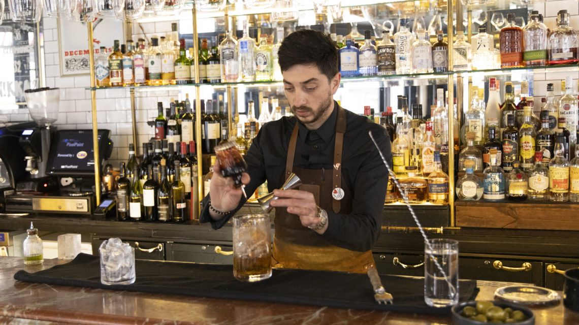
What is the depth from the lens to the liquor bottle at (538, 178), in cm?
322.1
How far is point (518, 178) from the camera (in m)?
3.23
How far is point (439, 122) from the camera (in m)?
3.51
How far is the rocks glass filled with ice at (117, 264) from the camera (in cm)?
194.2
